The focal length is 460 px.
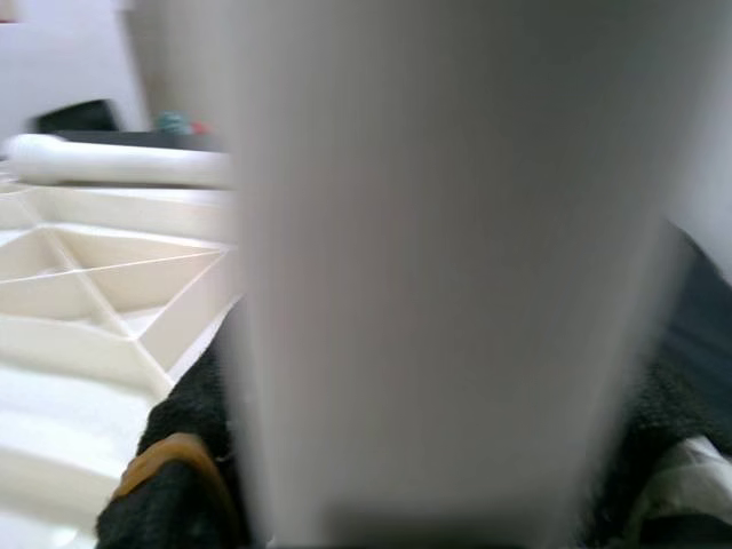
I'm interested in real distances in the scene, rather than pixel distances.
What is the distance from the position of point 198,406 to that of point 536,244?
0.163 feet

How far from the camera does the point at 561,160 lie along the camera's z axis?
0.143 feet

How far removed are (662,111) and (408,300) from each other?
0.099 ft

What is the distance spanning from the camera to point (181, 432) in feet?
0.208

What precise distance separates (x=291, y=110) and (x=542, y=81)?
2.3 cm

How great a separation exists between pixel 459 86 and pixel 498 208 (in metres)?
0.012

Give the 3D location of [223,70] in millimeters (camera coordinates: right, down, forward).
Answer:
(-14, -20, 45)

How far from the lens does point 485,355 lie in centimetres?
5.3

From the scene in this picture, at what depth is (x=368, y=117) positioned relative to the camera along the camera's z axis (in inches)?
1.70

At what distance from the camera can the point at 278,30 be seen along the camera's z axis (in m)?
0.042

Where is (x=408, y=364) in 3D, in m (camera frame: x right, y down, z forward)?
(0.005, 0.011, 0.053)

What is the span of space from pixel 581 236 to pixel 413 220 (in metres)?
0.017

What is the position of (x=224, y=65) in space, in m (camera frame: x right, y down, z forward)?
(-0.014, -0.020, 0.045)

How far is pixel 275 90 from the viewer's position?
0.044 metres

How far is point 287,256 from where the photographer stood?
0.051 m

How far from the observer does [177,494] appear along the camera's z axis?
59 mm

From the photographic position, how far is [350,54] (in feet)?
0.136
